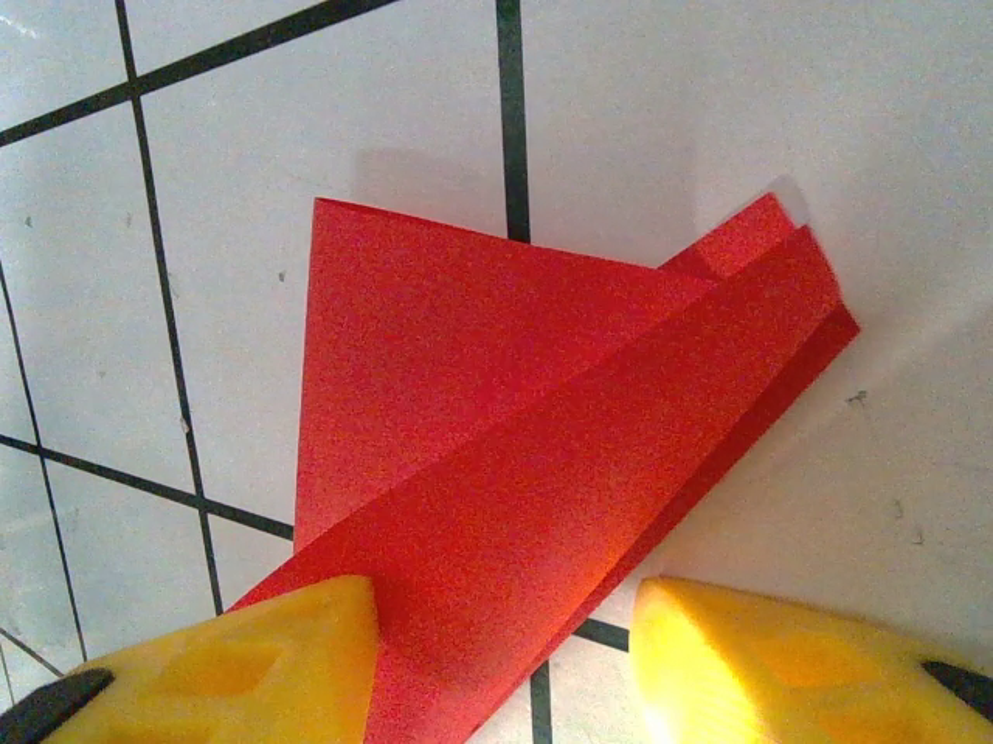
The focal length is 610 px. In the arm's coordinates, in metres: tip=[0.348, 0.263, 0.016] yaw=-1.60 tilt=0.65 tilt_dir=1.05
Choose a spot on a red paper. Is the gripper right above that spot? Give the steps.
Red paper: pixel (528, 465)
Spot straight below the gripper: (509, 604)
Error right in the image ≈ 0.006 m
Error up in the image ≈ 0.024 m
Image right, in the arm's axes = (cos(yaw), sin(yaw)) = (cos(-1.60), sin(-1.60)) = (-0.029, -1.000)
Image up, in the arm's axes = (-sin(yaw), cos(yaw)) = (1.000, -0.029)
Move = error right × image right + error up × image up = 0.006 × (-0.029, -1.000) + 0.024 × (1.000, -0.029) = (0.024, -0.007) m
Target = tip + move = (0.348, 0.263) + (0.024, -0.007) = (0.372, 0.256) m
Length of the move = √(0.024² + (-0.007)²) = 0.025 m
Lined up (within 0.02 m)? 0.025 ≥ 0.02, so no
